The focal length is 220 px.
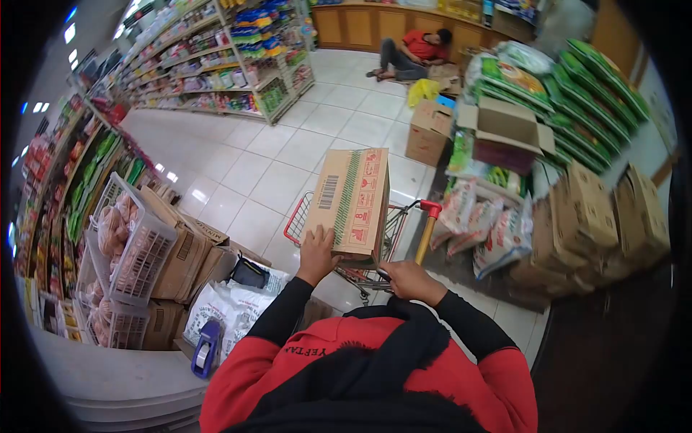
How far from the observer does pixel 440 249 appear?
4.368 ft

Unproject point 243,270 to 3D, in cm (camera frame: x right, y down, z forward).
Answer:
(-40.0, 22.1, 75.4)

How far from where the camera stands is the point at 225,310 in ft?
2.00

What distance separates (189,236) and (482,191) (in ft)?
4.51

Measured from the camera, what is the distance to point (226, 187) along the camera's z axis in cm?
191.1

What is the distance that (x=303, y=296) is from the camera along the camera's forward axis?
45.3cm

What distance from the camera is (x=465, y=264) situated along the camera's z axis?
129.8 centimetres

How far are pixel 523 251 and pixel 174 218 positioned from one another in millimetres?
1445

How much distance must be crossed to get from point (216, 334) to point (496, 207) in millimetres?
1415

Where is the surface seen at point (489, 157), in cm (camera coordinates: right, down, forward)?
(81.6, -32.2, 107.3)

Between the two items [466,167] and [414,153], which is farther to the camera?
[414,153]

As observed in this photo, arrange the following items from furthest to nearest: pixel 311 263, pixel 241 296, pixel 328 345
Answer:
pixel 241 296 > pixel 311 263 > pixel 328 345

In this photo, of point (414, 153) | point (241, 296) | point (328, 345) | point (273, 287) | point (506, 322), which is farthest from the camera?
point (414, 153)

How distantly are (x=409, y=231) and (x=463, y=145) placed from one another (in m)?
0.67

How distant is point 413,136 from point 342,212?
3.887ft

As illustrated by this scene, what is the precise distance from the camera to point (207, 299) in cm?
61.3

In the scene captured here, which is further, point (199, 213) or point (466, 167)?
point (199, 213)

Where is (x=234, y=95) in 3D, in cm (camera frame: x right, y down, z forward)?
(-131.4, -134.2, 202.5)

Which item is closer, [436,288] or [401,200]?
[436,288]

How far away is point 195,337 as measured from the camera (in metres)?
0.55

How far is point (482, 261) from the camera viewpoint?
1192 mm

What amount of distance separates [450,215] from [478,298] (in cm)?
65.2

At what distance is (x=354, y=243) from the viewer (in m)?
0.55
